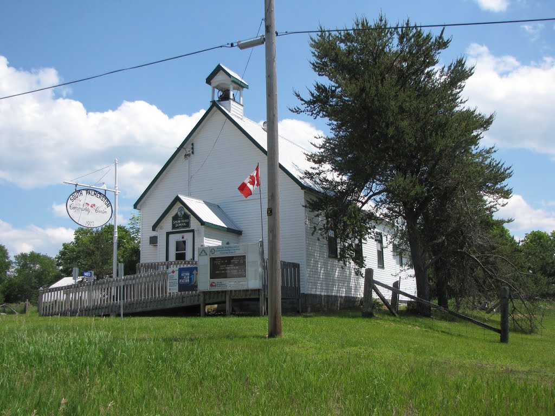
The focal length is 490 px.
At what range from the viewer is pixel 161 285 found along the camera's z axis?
17.4 metres

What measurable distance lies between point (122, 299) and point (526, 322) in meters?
14.8

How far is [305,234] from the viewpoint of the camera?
20.9m

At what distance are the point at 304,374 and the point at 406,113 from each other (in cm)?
1481

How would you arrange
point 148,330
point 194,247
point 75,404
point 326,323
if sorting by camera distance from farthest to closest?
point 194,247 > point 326,323 > point 148,330 > point 75,404

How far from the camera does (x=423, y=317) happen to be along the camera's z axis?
19.1m

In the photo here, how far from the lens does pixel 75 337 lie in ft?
25.6

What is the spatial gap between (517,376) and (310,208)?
43.7 ft

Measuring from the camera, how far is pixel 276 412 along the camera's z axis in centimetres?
488

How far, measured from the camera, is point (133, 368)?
6.18 metres

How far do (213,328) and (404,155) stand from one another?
37.5ft

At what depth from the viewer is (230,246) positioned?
52.9 feet

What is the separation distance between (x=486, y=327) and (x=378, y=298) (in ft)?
40.5

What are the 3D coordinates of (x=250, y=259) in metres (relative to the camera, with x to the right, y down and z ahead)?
(-0.90, 1.68, 15.96)

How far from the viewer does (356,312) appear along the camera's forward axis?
19.6m

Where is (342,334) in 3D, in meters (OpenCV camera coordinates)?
(1.54, 3.02, 11.60)

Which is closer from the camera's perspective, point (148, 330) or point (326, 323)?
point (148, 330)

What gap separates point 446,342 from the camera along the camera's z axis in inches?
492

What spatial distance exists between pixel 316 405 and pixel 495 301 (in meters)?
18.6

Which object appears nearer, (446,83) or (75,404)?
(75,404)

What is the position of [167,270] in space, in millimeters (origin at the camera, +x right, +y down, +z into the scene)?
(-3883, 2204, 17141)

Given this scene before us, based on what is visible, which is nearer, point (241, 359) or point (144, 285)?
point (241, 359)

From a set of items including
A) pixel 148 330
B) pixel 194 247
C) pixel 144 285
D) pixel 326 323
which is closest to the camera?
pixel 148 330
